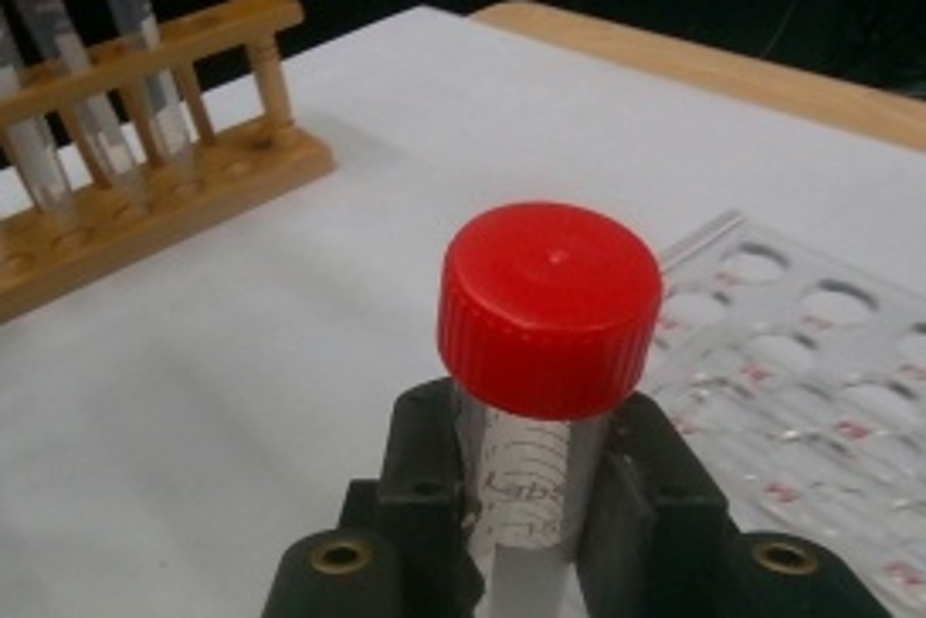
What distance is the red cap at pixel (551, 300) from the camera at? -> about 2.2 inches
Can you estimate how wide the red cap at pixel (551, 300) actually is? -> about 0.7 inches
